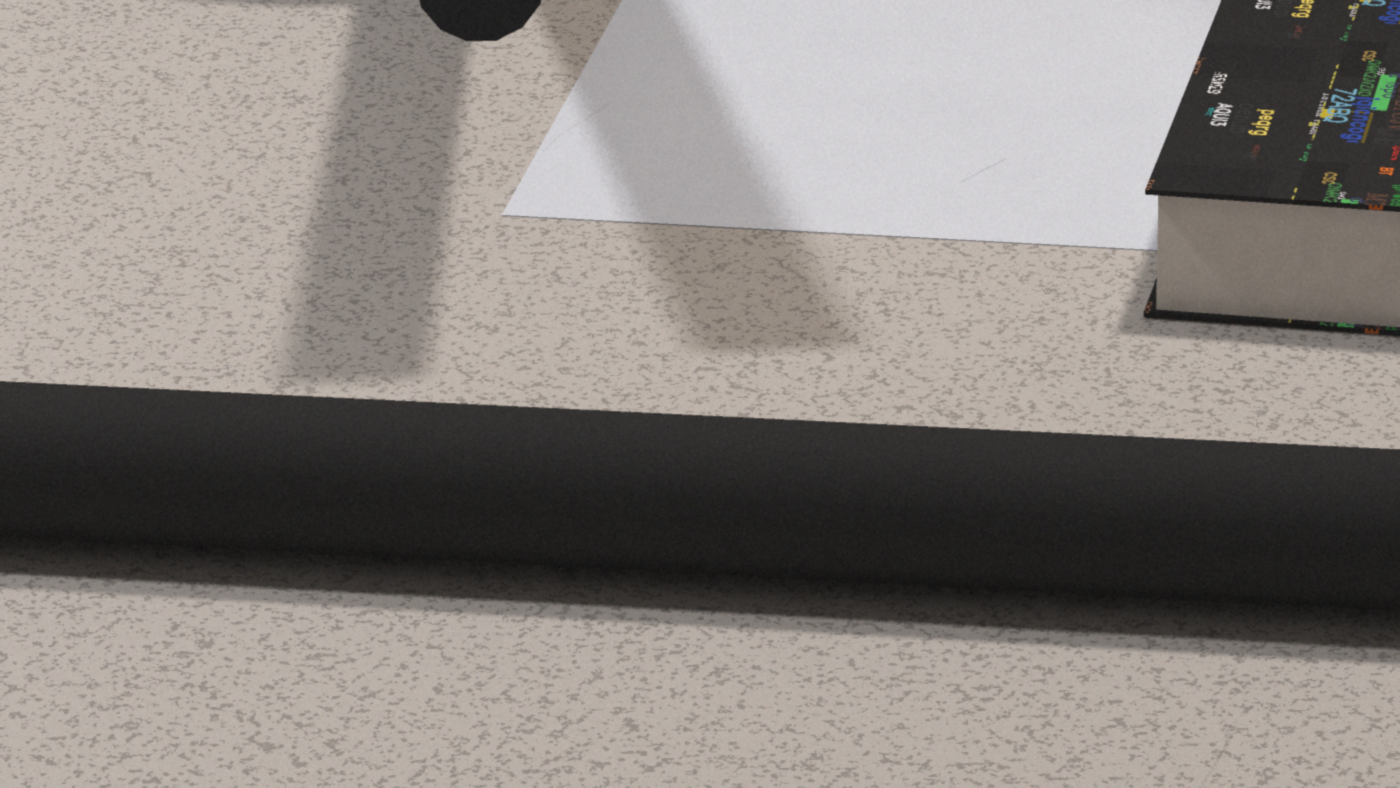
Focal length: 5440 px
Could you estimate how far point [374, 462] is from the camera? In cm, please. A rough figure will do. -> 84cm.
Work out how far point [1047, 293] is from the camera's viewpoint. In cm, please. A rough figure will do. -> 94cm.
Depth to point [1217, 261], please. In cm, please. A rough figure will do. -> 92cm.
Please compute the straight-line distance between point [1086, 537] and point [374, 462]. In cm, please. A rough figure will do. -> 11cm.
